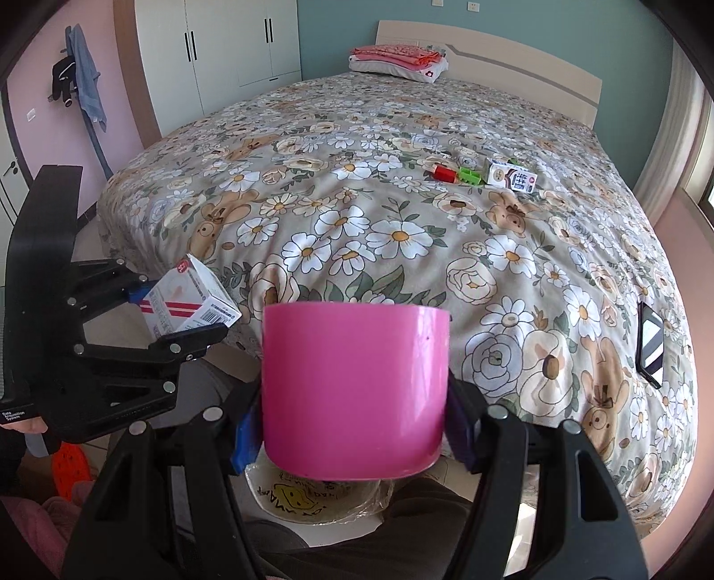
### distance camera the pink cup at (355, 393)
3.0 inches.

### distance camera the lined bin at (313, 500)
18.5 inches.

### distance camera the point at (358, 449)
3.0 inches.

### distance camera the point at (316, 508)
16.1 inches.

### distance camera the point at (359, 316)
3.1 inches.

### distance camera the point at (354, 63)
56.9 inches.

